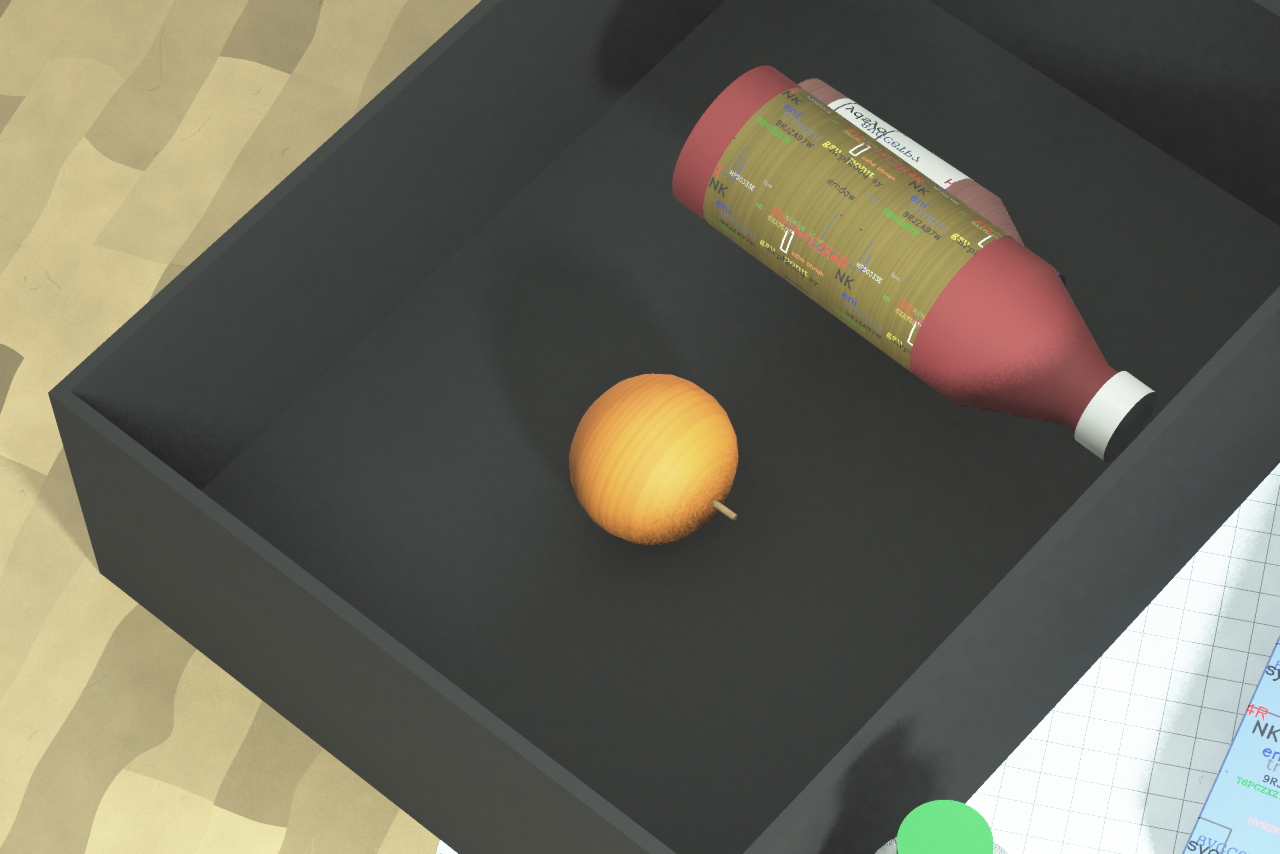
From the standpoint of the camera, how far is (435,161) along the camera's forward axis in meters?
1.555

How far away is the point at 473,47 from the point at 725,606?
0.725 ft

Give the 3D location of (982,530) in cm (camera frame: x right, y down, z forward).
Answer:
(12.4, 3.7, 153.3)

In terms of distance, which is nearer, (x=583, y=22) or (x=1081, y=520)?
(x=1081, y=520)

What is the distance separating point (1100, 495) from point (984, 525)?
0.136 meters

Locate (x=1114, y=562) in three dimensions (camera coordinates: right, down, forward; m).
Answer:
(0.163, 0.047, 1.455)

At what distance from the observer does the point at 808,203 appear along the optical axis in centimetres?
150.1

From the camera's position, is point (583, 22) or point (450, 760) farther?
point (583, 22)

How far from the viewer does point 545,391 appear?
61.95 inches

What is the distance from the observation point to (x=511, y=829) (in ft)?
4.646

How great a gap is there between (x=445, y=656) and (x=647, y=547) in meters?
0.084

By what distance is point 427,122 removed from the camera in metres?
1.534

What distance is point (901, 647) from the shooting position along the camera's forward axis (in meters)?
1.508

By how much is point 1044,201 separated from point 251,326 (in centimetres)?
31.2

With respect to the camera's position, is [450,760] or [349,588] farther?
[349,588]

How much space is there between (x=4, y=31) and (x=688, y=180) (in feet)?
1.042

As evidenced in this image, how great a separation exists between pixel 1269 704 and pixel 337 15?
0.481 metres

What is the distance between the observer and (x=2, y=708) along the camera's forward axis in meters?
1.513

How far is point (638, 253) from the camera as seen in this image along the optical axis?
160.6 centimetres

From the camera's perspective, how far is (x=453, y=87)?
5.033 ft

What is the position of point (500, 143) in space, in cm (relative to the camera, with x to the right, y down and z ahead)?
(-5.2, -10.6, 158.8)
